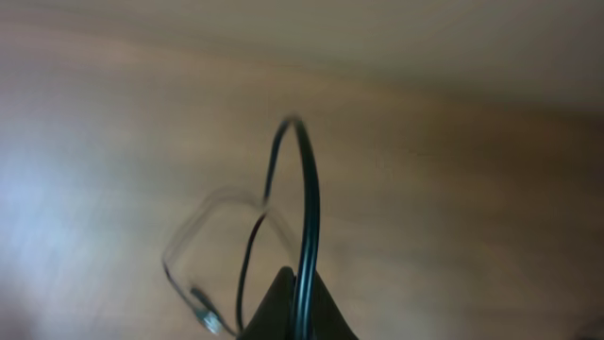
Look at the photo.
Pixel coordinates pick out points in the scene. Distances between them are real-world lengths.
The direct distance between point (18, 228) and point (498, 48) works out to 67.3 cm.
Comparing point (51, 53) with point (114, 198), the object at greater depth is point (51, 53).
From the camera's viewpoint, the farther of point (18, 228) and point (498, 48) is point (498, 48).
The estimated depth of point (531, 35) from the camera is 41.4 cm.
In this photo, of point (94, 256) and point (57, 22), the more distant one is point (57, 22).
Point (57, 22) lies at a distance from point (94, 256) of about 34.1 cm.
